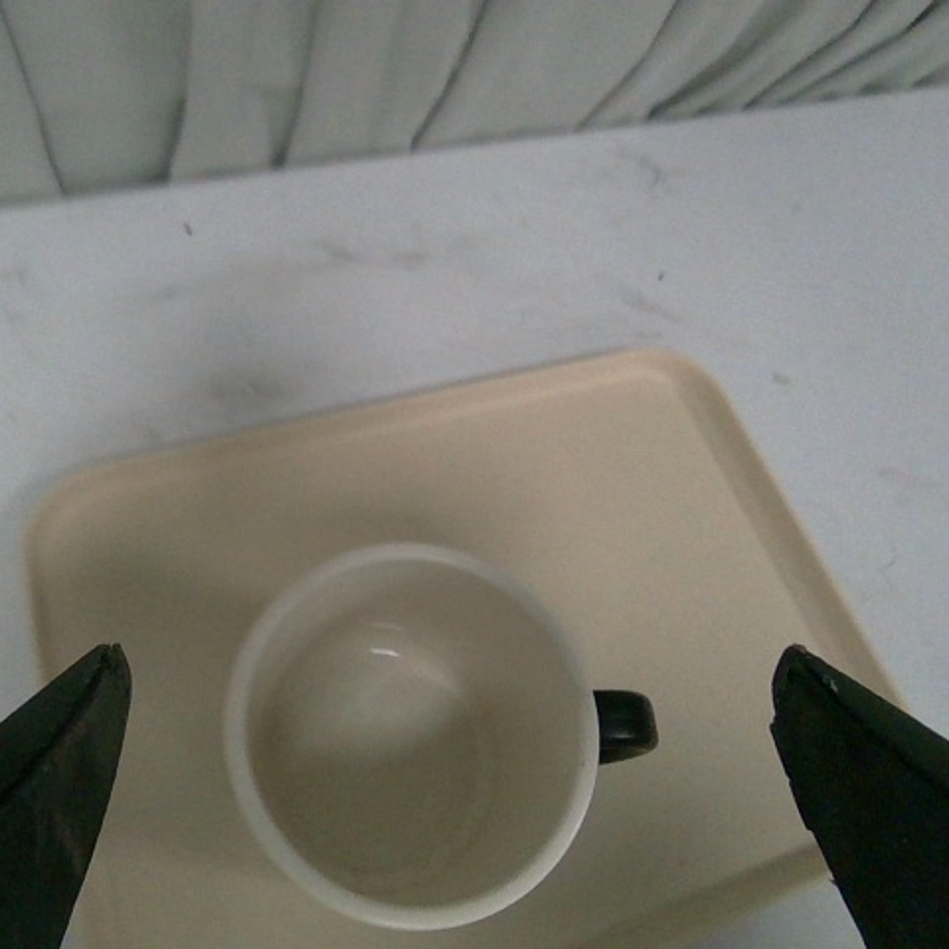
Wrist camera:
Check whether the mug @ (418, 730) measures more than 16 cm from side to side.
No
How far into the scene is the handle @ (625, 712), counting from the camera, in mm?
About 219 mm from the camera.
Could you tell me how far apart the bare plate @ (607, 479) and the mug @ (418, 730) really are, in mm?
Approximately 136 mm.
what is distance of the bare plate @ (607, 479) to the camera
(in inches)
About 13.1 in.
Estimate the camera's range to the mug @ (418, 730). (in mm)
273 mm.
